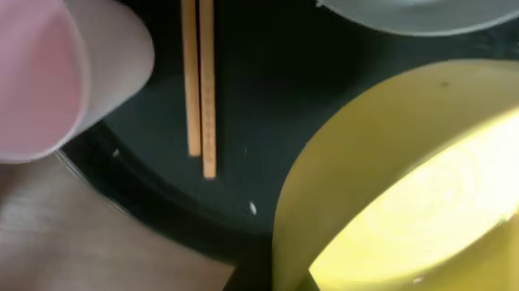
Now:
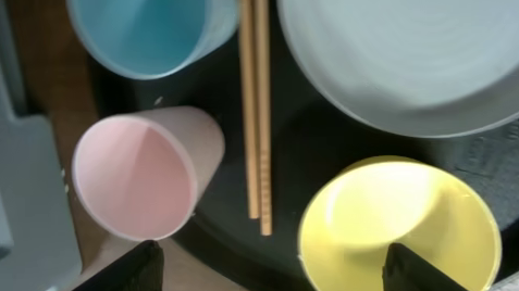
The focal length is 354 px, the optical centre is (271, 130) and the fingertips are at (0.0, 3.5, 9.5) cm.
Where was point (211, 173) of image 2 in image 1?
[135, 88]
